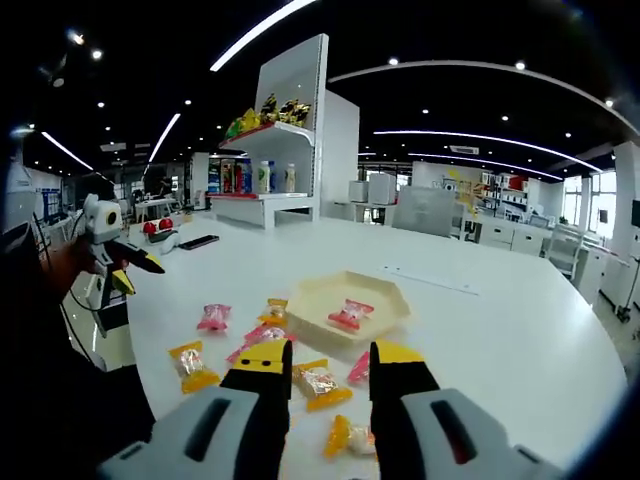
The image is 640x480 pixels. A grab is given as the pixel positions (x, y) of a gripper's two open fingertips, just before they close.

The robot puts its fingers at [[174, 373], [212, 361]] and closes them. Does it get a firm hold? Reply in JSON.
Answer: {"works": true}

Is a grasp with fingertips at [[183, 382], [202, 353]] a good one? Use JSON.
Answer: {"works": false, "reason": "finger_hits_object"}

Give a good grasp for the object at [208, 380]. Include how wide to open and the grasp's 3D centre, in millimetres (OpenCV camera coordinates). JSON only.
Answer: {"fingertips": [[175, 373], [211, 360]], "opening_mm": 57, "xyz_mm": [-171, 160, 190]}

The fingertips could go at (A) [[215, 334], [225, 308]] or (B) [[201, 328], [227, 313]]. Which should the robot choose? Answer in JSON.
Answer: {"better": "A", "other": "too_narrow"}

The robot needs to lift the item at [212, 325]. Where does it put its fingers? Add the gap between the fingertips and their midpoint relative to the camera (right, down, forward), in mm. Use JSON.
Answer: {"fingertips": [[199, 320], [231, 320]], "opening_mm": 59, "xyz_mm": [-187, 131, 293]}

